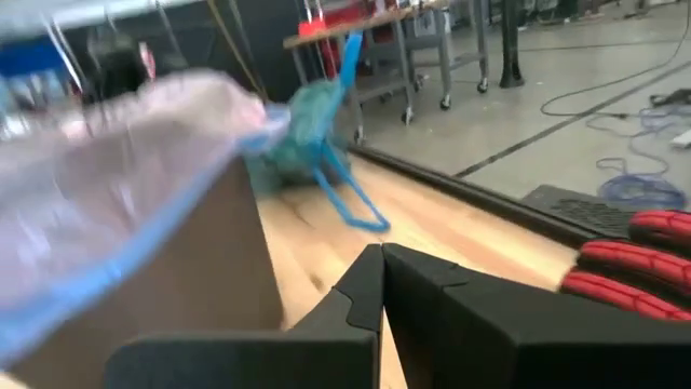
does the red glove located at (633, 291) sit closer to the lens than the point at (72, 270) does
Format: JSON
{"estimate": false}

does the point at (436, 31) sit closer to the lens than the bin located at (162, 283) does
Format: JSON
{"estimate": false}

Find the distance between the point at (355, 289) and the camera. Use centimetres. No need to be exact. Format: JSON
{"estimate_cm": 7}

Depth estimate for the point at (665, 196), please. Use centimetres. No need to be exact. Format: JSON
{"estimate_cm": 157}

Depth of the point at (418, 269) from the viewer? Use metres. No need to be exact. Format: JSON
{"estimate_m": 0.08}

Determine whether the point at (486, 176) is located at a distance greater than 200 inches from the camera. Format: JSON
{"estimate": false}

